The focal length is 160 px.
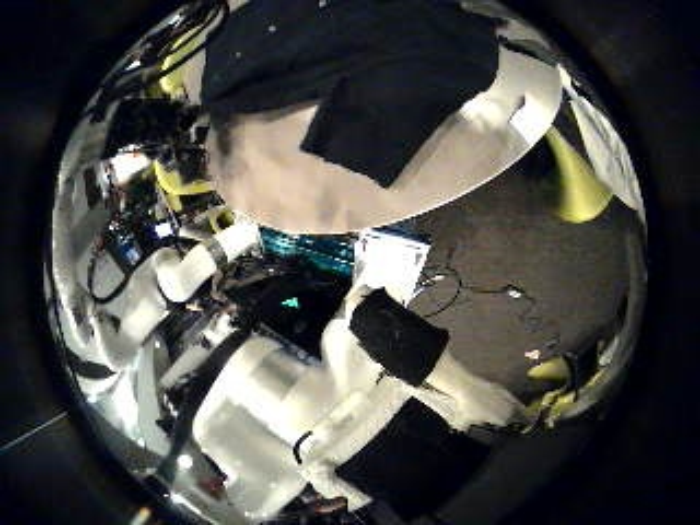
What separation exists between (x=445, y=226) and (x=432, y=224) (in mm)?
76

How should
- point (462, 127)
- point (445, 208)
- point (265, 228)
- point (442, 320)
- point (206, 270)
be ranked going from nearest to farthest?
1. point (462, 127)
2. point (206, 270)
3. point (265, 228)
4. point (445, 208)
5. point (442, 320)

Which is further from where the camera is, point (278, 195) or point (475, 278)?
point (475, 278)

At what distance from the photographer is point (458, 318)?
112.0 centimetres

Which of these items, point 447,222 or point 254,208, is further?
point 447,222

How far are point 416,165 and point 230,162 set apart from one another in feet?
1.26

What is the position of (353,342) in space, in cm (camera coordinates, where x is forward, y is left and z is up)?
(18.2, -1.0, -10.0)

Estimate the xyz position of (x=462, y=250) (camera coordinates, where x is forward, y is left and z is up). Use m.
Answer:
(0.852, -0.703, 0.045)

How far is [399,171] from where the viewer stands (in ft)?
0.53

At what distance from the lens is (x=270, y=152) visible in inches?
9.43

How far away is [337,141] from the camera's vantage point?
16.6 centimetres

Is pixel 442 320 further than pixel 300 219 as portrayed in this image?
Yes

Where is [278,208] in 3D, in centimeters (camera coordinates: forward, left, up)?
(30.7, 13.1, 9.8)

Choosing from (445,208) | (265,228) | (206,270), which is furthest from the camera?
(445,208)

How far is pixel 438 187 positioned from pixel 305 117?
0.20m

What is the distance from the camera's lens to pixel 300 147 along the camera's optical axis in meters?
0.17

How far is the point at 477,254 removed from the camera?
81.1cm

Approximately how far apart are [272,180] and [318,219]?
119 mm

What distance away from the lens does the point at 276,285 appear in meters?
0.37

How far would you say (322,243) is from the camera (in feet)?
1.30

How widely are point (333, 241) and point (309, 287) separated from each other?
0.436ft

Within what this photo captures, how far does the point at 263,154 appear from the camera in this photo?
24.8 cm

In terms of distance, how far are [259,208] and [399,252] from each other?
0.31 m
